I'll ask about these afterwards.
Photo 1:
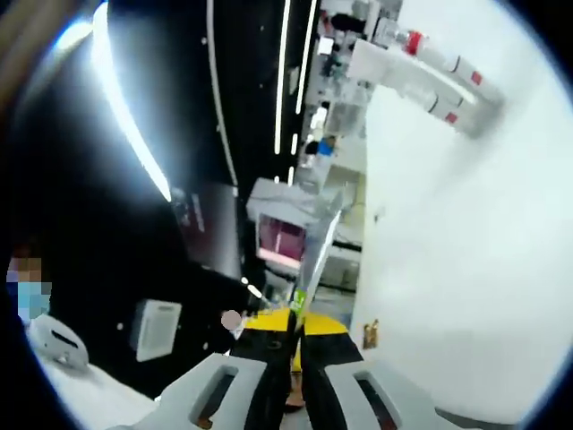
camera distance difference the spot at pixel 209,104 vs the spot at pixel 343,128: 0.49m
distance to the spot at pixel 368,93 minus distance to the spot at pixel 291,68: -1.97m
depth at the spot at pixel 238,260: 0.84m
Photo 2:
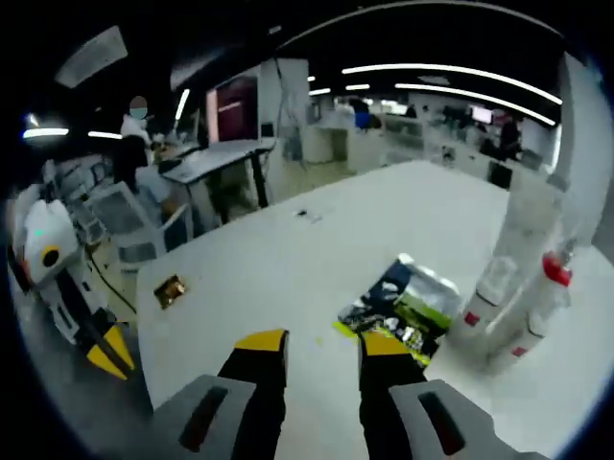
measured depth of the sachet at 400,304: 0.23m
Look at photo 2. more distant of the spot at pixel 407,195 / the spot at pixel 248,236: the spot at pixel 407,195
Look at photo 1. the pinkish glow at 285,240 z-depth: 0.78m
